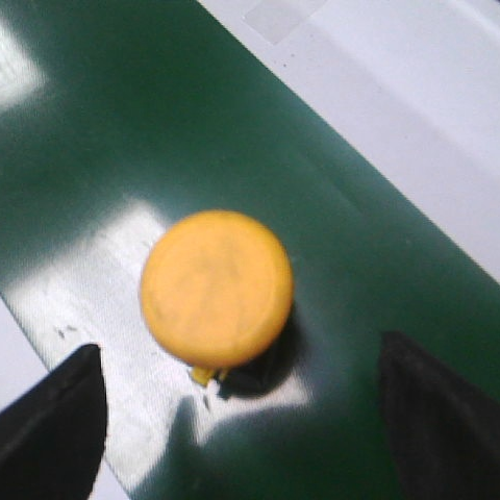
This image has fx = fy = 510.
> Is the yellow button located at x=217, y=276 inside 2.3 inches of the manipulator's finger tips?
Yep.
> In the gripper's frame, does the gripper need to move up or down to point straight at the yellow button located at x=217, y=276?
Up.
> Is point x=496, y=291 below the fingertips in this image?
Nope.
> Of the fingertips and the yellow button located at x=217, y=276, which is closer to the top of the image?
The yellow button located at x=217, y=276.
